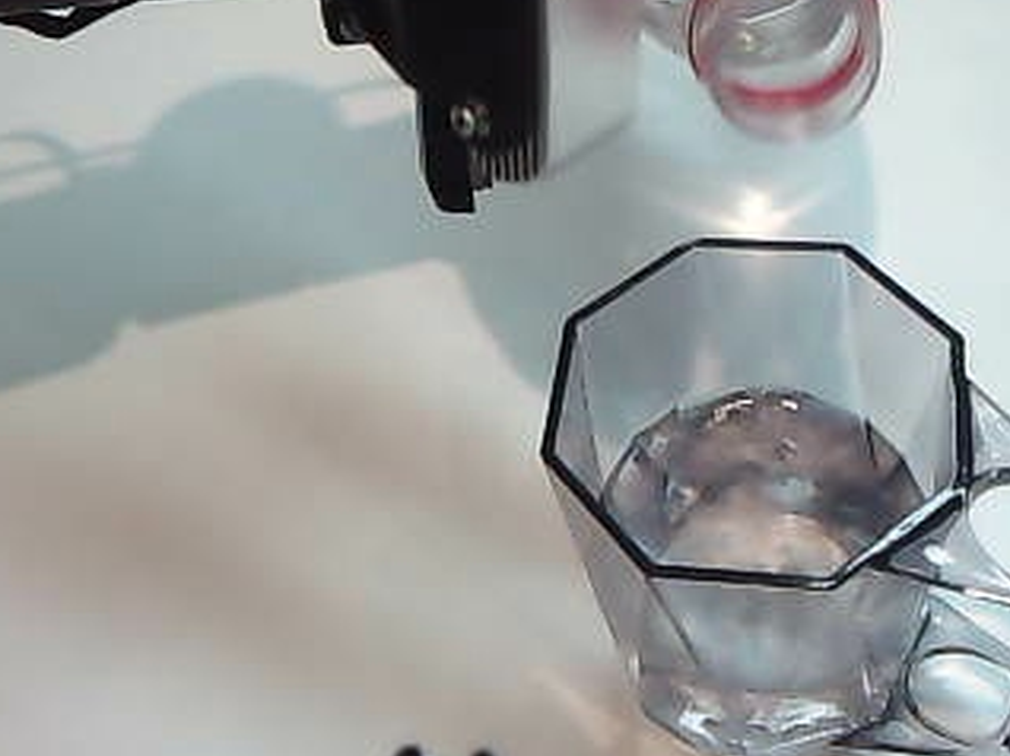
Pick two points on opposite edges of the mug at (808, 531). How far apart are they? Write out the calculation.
True span: about 13.1 cm
Edge pixels: (608, 294), (997, 755)
Span in the image = sqrt((997 - 608)^2 + (755 - 294)^2) = 603 px
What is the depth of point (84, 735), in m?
0.349
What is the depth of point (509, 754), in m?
0.335
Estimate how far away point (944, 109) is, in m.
0.454
